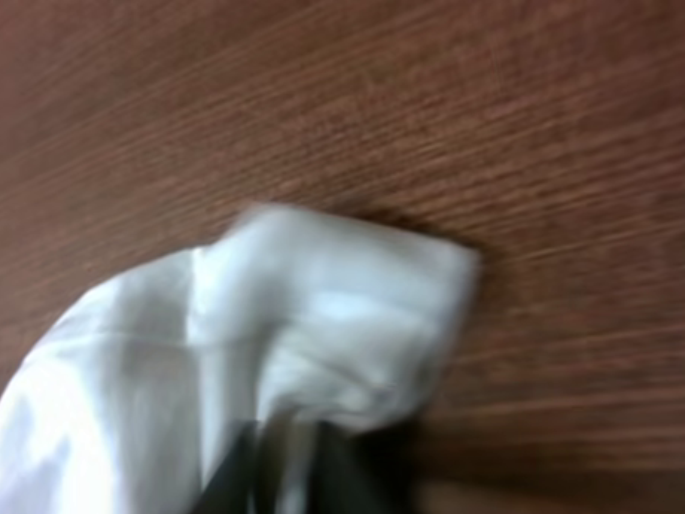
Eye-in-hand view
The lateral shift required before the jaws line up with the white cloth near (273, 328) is 0.2 inches to the left.
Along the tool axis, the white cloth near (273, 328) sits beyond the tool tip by 0.7 inches.
